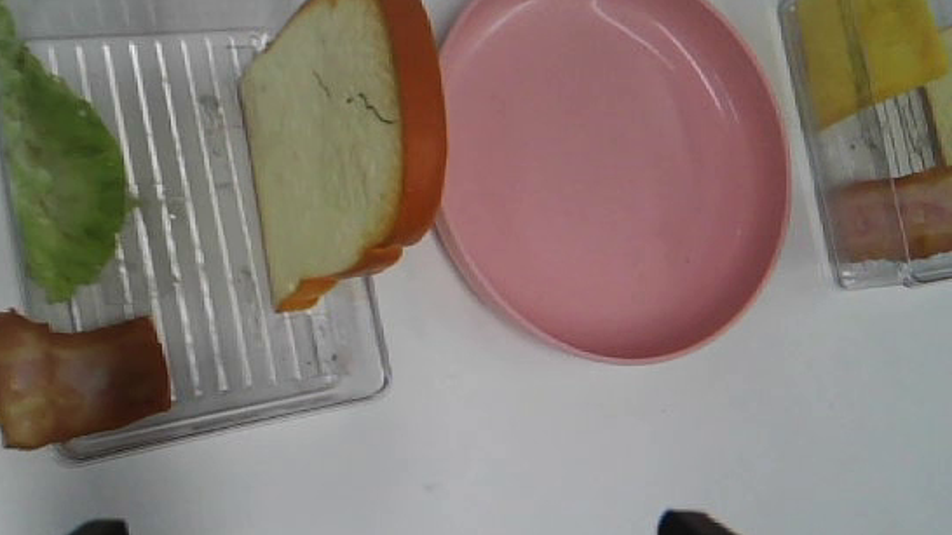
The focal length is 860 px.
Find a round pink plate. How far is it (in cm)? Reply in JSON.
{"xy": [616, 204], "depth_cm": 45.4}
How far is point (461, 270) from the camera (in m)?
0.411
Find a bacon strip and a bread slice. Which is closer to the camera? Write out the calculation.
Bacon strip: at (865, 215), depth ≈ 48.2 cm
Bread slice: at (342, 96), depth ≈ 30.6 cm
Depths: 30.6 < 48.2
Closer to the camera: bread slice
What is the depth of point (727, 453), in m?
0.468
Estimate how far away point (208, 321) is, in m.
0.379
